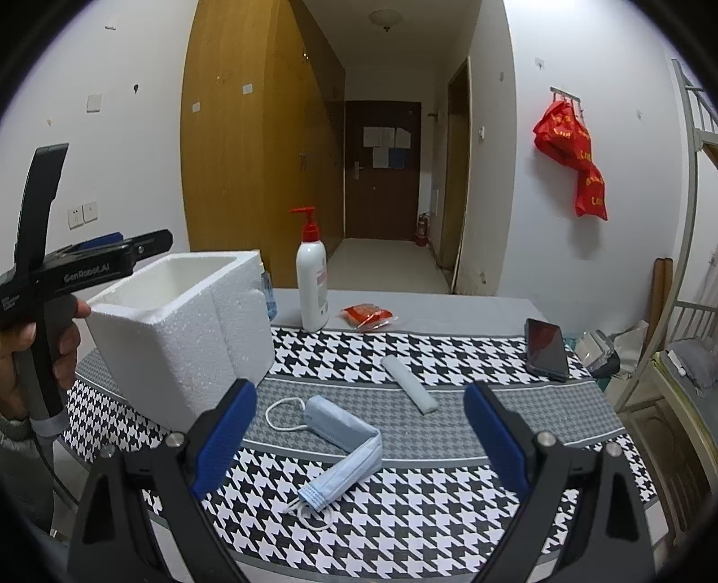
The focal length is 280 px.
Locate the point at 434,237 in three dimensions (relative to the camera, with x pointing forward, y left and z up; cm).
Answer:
(317.6, -90.8, 81.9)

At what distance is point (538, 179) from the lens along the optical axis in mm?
1034

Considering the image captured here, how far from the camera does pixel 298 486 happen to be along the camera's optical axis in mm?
215

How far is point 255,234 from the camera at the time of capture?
1.46 metres

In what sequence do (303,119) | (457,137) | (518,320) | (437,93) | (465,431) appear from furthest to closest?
1. (437,93)
2. (457,137)
3. (303,119)
4. (518,320)
5. (465,431)

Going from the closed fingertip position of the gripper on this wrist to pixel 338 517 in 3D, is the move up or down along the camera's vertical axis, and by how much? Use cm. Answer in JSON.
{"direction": "down", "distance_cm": 15.0}

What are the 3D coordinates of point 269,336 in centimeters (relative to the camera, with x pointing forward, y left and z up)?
(36.1, 12.4, -4.2)

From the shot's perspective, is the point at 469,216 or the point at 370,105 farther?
the point at 370,105

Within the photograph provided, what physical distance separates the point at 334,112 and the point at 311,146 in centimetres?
107.2

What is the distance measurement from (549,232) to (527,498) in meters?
1.51

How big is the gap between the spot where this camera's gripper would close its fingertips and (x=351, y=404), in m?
0.21

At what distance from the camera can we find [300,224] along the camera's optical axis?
6.667 ft

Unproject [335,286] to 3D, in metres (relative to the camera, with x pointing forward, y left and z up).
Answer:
(2.474, 0.213, 0.166)

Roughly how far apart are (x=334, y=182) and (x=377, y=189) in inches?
31.10

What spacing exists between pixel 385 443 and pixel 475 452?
10.0cm

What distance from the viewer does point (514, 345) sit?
413 mm

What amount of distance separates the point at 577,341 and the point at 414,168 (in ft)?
10.03

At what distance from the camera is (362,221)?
3.87m

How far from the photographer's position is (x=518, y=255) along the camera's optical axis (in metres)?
1.23

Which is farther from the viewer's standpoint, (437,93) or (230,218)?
(437,93)

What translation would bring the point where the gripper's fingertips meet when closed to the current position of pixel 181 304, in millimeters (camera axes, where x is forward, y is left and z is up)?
(63, 148, 37)

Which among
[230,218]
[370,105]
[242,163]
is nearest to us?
[242,163]

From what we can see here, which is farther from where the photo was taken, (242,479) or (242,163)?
(242,163)

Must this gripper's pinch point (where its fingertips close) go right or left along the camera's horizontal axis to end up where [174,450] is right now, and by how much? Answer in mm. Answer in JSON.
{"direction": "left", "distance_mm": 57}

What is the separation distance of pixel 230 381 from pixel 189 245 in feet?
5.44

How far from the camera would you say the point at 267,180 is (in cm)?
136.4

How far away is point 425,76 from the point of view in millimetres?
2746
